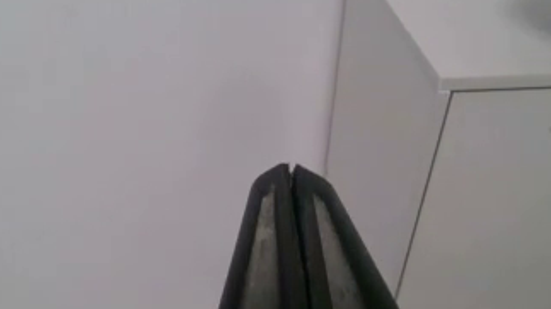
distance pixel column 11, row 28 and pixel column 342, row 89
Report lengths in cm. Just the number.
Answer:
38.4
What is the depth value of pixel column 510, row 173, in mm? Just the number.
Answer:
436
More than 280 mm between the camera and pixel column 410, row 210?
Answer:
yes
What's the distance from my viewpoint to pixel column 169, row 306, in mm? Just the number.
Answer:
941
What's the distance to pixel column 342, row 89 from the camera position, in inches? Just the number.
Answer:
26.8
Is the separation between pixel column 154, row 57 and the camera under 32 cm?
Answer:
no
